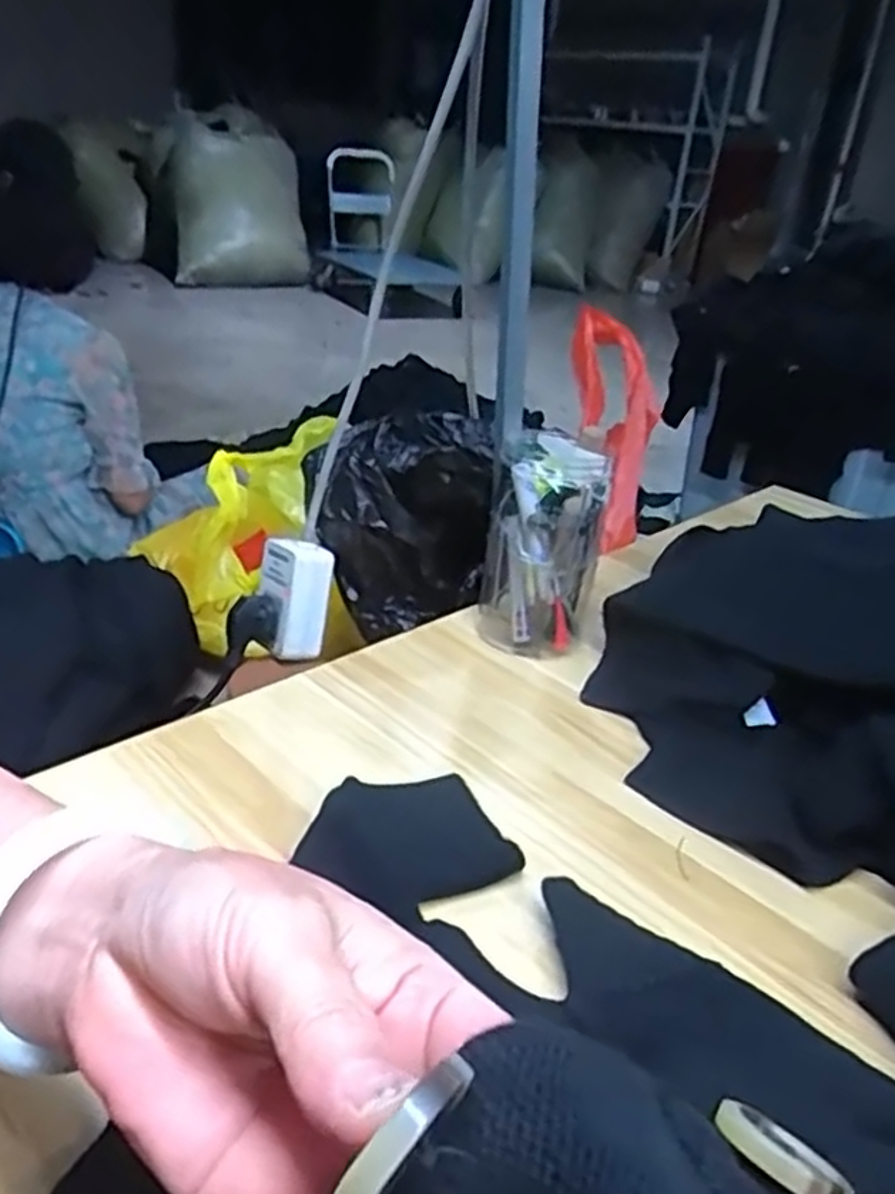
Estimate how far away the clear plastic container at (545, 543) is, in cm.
67.8
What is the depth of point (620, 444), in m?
0.91
